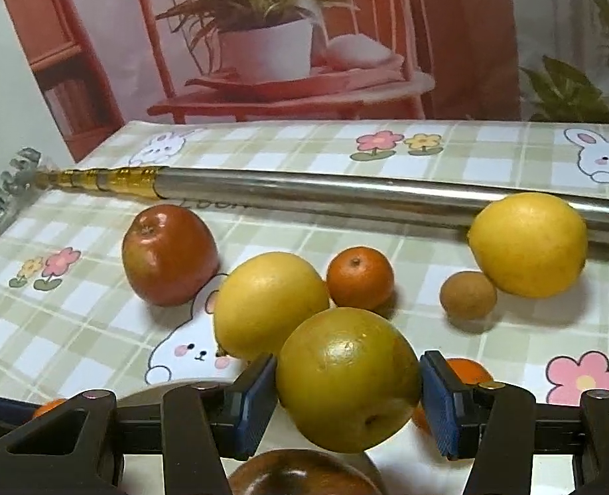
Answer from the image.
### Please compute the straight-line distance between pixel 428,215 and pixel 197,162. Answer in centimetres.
Approx. 26.6 cm

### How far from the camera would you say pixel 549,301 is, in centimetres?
Approx. 23.8 cm

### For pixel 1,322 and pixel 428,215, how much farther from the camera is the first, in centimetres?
Approx. 6.8 cm

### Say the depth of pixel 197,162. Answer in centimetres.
Approx. 47.9 cm

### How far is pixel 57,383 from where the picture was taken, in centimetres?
Approx. 29.1 cm

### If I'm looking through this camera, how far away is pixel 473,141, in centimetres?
Approx. 38.3 cm

